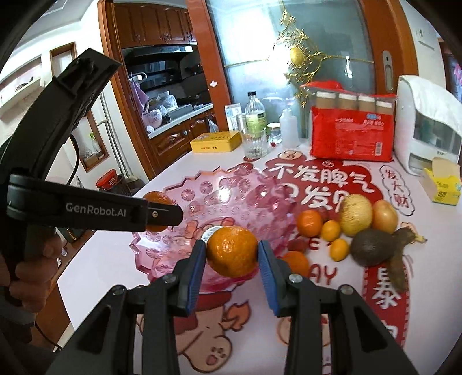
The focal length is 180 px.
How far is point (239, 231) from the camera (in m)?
0.125
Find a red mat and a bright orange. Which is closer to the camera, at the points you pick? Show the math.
Red mat: pixel (323, 176), depth: about 40.9 cm
Bright orange: pixel (232, 251), depth: about 11.5 cm
Compare the depths: 11.5 < 40.9
Closer to the camera: bright orange
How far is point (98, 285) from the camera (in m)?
0.265
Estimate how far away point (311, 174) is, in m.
0.424
